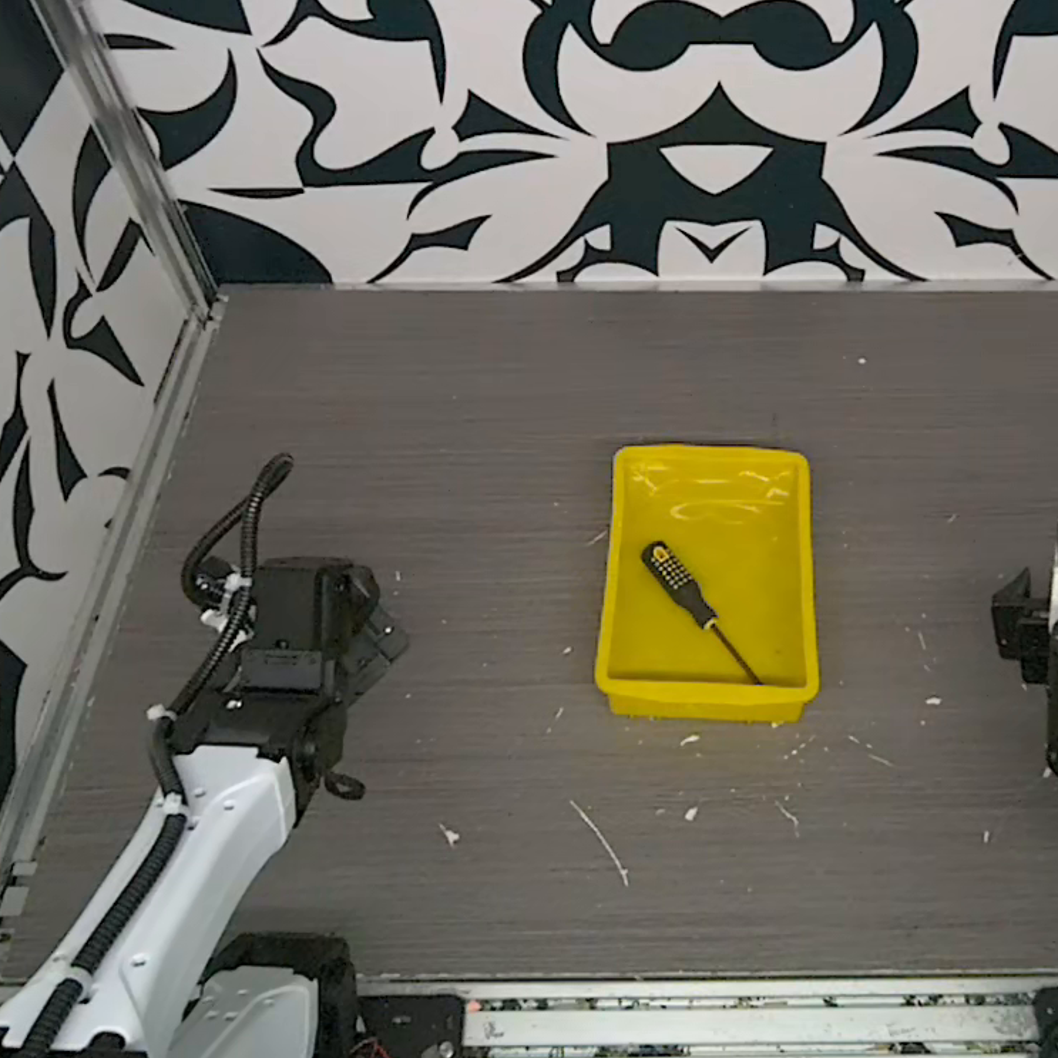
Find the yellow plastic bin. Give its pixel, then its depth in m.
(708, 611), 0.958 m
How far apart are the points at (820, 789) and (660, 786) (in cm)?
13.1
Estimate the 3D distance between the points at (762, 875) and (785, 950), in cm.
5.4
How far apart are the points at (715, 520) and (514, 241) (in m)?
0.418
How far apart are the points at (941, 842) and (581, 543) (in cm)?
40.6
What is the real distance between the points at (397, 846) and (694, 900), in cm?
23.9
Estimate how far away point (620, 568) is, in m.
0.923
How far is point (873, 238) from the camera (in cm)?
123.1
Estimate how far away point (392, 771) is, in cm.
88.7
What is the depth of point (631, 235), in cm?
123.8
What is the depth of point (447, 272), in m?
1.263
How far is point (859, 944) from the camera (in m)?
0.800
